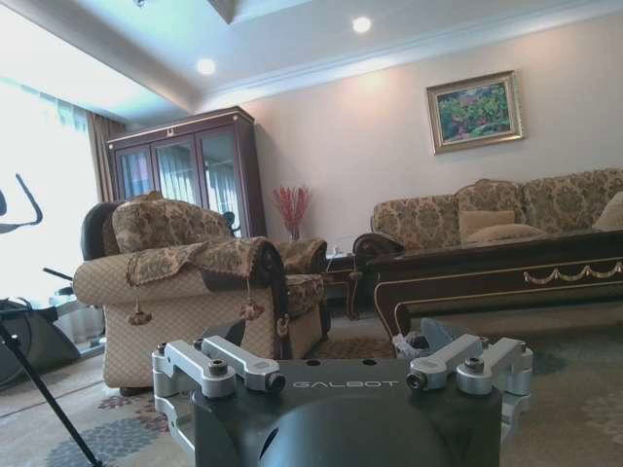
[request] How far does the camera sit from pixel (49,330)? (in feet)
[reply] ~8.2ft
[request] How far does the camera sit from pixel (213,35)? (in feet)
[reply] ~10.5ft
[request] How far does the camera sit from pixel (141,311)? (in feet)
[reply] ~5.2ft
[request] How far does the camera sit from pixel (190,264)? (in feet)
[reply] ~5.0ft
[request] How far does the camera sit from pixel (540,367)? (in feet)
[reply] ~5.1ft
